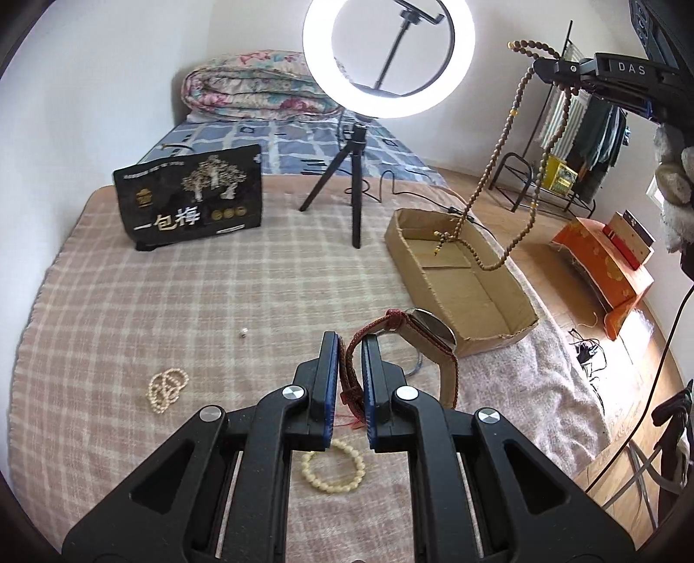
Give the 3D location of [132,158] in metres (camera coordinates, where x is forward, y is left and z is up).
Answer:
(0.556, 0.653, 0.349)

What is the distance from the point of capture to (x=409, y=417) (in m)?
0.068

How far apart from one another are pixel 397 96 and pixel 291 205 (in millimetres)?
282

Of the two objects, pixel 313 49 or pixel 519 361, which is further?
pixel 519 361

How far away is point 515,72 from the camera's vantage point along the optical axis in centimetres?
130.9

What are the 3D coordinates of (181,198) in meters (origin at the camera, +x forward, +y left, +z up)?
(0.333, 0.249, 0.113)

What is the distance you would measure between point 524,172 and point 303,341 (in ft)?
7.101

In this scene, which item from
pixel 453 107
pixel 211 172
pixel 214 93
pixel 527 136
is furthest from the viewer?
pixel 527 136

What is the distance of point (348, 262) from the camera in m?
0.419

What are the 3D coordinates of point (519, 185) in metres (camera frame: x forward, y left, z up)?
(2.027, -1.593, 0.827)

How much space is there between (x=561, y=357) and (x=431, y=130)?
1.783 m

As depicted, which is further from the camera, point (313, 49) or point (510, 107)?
point (510, 107)

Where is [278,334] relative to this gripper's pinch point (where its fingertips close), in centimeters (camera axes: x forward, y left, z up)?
(17.6, 8.2, -3.7)

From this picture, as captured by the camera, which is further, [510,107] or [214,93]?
[510,107]

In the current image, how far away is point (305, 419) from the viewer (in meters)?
0.069

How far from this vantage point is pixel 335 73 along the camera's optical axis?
0.894ft

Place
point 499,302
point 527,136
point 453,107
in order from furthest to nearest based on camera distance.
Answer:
point 527,136
point 453,107
point 499,302

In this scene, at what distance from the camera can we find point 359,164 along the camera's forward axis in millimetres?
406

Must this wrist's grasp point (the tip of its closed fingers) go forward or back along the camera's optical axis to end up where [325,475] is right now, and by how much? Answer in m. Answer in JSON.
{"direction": "forward", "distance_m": 0.074}

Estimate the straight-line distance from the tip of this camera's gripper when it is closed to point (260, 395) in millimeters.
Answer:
175

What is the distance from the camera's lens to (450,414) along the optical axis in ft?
0.227

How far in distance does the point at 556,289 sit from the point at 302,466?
1.455 meters

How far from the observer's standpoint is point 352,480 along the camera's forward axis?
0.670 feet

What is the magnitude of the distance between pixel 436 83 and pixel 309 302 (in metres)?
0.380

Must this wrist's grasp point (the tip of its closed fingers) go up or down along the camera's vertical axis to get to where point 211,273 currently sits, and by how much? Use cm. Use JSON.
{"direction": "up", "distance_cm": 3.5}

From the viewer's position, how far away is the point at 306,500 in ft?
0.598

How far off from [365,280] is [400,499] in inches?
11.79
